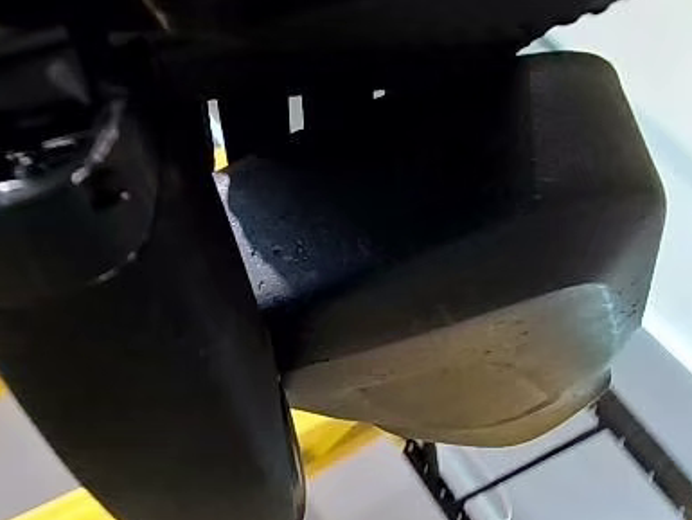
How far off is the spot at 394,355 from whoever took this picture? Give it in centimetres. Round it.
9 cm

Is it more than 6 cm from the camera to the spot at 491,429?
yes

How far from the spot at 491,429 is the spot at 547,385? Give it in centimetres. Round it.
2 cm

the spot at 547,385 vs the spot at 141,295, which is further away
the spot at 547,385

